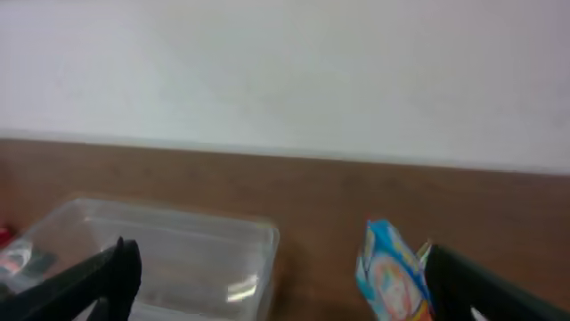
In this picture, the container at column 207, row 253 is left of the gripper or right?
A. right
B. left
-> B. left
How far to go forward till I'm level with the container?
A. 24.0cm
B. 41.7cm
C. 13.8cm
D. 7.9cm
-> A. 24.0cm
